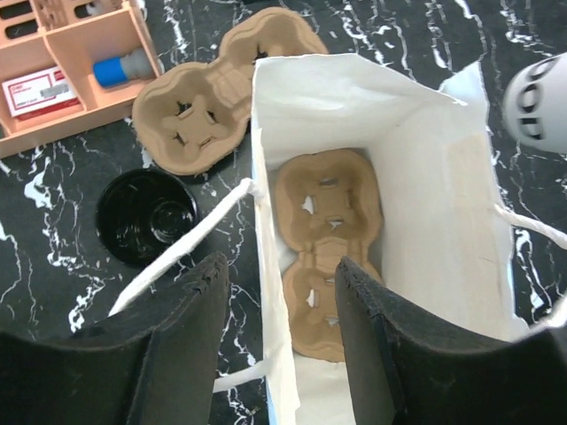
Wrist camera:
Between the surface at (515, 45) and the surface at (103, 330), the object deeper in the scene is the surface at (515, 45).
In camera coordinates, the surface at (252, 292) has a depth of 43.5 cm.
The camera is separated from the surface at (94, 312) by 42.4 cm.
